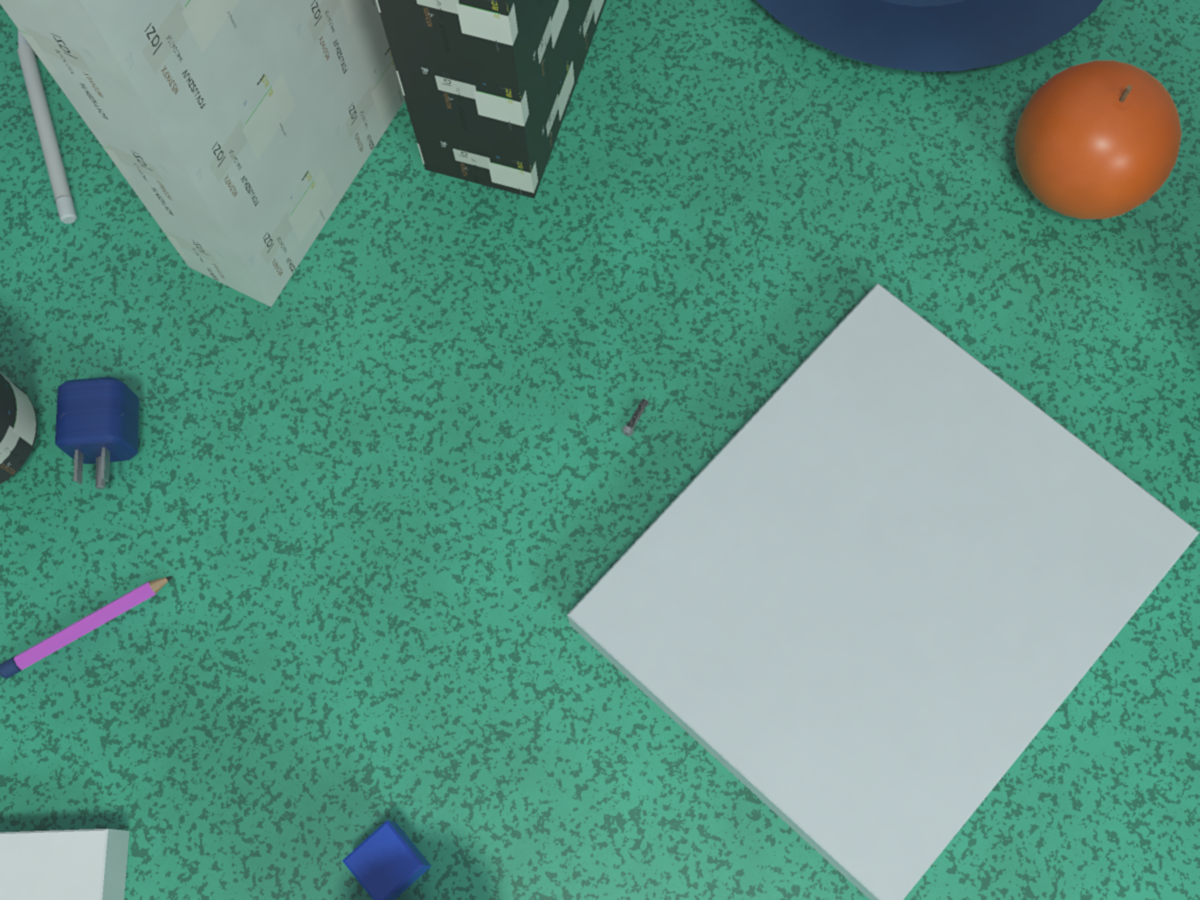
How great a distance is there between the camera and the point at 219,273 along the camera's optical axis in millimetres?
654

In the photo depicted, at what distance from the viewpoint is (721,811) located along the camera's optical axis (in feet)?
1.905

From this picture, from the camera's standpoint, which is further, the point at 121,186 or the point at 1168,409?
the point at 121,186

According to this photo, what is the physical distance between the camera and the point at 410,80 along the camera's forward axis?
60.7 cm

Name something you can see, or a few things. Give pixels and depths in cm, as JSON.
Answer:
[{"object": "bolt", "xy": [634, 418], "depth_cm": 63.5}, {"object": "cube", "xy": [386, 862], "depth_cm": 55.3}]

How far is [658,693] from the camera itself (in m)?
0.573

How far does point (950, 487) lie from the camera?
60.0 cm

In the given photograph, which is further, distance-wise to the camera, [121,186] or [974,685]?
[121,186]

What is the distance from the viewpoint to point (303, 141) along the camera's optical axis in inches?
24.30

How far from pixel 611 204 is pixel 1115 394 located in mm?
268

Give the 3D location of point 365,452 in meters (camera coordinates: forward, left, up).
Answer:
(0.638, 0.114, -0.001)

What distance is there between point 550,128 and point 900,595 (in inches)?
11.50

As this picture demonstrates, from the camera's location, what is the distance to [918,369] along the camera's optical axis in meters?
0.618

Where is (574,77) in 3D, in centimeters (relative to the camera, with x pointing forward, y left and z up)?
(69.2, 1.3, 19.7)

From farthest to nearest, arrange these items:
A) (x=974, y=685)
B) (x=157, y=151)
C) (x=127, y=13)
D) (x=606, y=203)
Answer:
1. (x=606, y=203)
2. (x=974, y=685)
3. (x=157, y=151)
4. (x=127, y=13)

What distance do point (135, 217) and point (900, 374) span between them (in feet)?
1.308

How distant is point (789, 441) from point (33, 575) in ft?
1.192

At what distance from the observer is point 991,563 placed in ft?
1.929
